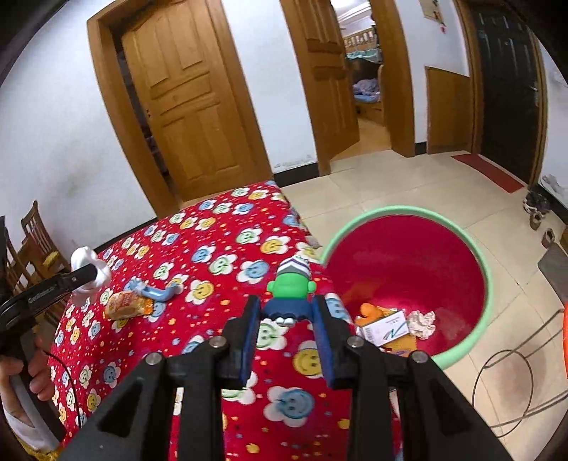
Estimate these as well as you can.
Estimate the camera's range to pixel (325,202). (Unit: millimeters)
1360 millimeters
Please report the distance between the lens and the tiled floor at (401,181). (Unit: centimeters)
137.7 centimeters
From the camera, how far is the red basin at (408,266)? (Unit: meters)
0.348 meters
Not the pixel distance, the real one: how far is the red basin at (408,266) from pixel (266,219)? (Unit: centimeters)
26.5 centimeters
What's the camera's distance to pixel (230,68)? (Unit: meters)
0.993 meters
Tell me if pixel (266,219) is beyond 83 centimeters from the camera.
No
